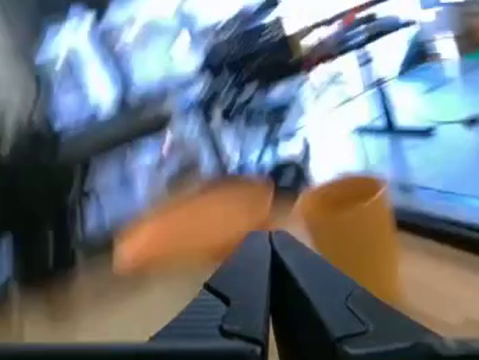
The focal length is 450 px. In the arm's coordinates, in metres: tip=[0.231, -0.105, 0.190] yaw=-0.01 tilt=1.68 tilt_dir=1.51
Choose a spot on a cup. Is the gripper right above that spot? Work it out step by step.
Cup: at (353, 223)
Spot straight below the gripper: below the picture
Gap right in the picture: about 0.052 m
Gap up in the picture: about 0.230 m
Picture right, in the arm's axes = (cos(yaw), sin(yaw)) = (cos(-0.01), sin(-0.01)) = (1.000, -0.010)
Picture up, in the arm's axes = (-sin(yaw), cos(yaw)) = (0.010, 1.000)
Move = gap right * picture right + gap up * picture up = 0.052 * (1.000, -0.010) + 0.230 * (0.010, 1.000) = (0.054, 0.229) m
Goal = tip + move = (0.231, -0.105) + (0.054, 0.229) = (0.285, 0.124) m
Distance to move = sqrt(0.054^2 + 0.229^2) = 0.235 m
Lined up (within 0.02 m)? 0.235 >= 0.02, so no
